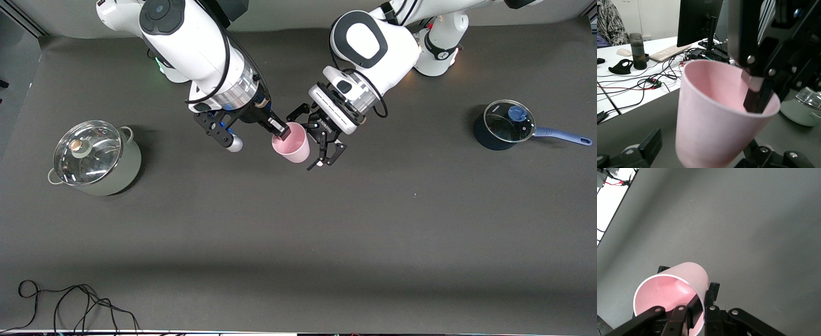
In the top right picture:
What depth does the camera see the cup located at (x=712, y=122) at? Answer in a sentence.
From the viewpoint of this photo, the cup located at (x=712, y=122) is 0.093 m away.
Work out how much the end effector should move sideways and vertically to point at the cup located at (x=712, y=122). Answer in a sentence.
You point straight at the cup located at (x=712, y=122) after moving 0.012 m right and 0.043 m up.
